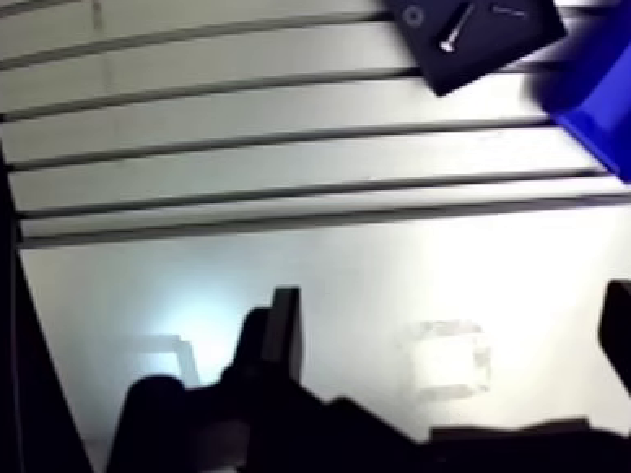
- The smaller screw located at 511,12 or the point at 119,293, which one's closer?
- The smaller screw located at 511,12
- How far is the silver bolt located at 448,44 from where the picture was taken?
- Roughly 0.482 m
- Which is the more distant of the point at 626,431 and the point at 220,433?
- The point at 626,431
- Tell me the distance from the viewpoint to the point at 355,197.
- Roughly 0.561 m
